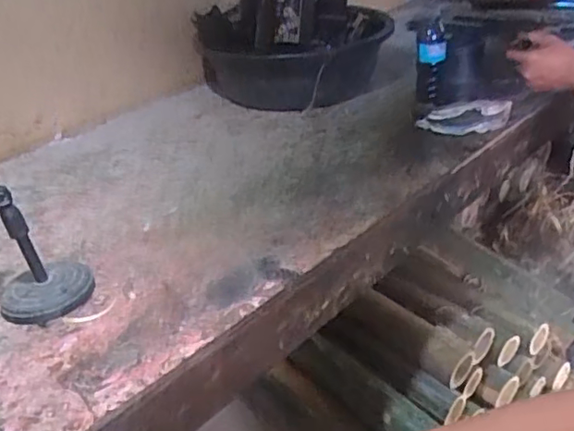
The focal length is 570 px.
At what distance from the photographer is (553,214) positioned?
1.655 metres

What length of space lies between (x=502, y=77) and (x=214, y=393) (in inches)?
40.63

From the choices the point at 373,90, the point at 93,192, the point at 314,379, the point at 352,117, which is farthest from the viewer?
the point at 373,90

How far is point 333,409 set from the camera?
1.076 m

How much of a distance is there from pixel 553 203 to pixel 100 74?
1.300 m

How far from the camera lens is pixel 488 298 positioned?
121.6 cm

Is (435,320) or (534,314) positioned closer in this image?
(435,320)

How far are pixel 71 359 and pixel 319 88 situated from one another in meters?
0.825

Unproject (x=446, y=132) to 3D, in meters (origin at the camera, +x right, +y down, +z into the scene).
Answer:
(0.297, -0.154, 1.071)

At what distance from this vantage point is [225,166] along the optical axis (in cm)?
97.2

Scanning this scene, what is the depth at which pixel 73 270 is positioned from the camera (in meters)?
0.709

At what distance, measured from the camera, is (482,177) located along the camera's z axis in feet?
3.436

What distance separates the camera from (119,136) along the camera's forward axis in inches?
44.93

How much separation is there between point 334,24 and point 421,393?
2.590ft

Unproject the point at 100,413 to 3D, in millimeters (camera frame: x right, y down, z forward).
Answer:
(-173, 184, 532)

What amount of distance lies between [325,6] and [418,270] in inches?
24.06

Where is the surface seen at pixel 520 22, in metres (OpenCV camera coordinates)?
(0.691, -0.569, 1.705)

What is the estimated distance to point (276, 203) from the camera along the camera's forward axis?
0.874 meters

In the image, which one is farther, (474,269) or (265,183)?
(474,269)

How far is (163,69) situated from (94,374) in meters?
0.834

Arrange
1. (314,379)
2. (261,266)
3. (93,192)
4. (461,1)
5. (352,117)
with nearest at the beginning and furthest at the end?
(261,266) → (93,192) → (314,379) → (352,117) → (461,1)

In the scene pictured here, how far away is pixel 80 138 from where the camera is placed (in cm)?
112.2
